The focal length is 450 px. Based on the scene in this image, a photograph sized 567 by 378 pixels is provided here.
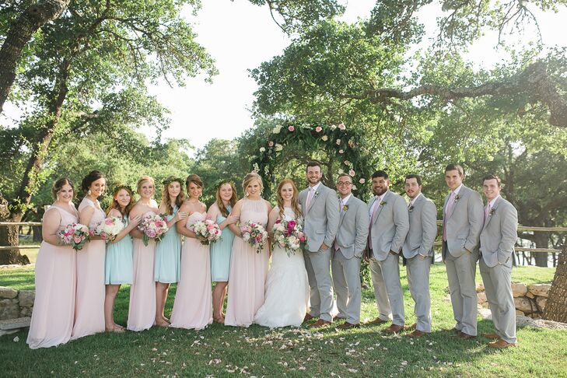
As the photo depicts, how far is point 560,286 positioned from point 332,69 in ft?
23.1

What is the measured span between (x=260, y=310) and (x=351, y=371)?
92.5 inches

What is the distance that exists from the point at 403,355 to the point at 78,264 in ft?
15.3

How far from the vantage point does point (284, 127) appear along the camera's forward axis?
9.01 metres

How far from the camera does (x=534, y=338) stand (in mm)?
6578

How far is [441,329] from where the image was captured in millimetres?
7016

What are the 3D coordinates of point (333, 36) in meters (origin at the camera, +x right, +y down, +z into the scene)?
(1.27, -3.91, 11.44)

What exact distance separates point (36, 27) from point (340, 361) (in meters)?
6.31

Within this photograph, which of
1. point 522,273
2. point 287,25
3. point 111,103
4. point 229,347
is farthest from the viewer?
point 111,103

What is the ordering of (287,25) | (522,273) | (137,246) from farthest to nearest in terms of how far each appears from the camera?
(522,273), (287,25), (137,246)

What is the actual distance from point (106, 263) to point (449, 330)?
210 inches

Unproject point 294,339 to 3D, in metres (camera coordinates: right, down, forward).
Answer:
(0.15, 2.11, 6.26)

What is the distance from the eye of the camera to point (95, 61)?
14.1 metres

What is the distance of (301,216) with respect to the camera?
24.4ft

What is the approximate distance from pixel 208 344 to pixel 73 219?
2615 millimetres

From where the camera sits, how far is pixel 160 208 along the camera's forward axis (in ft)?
24.3

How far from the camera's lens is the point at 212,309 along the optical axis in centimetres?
779

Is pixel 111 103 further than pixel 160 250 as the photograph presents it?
Yes

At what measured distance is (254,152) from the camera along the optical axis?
30.2ft

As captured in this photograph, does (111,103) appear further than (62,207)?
Yes

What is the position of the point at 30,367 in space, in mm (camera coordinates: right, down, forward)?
(-2934, 2072, 5184)

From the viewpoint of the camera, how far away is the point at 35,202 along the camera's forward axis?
32.1 meters

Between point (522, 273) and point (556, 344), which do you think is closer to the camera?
point (556, 344)
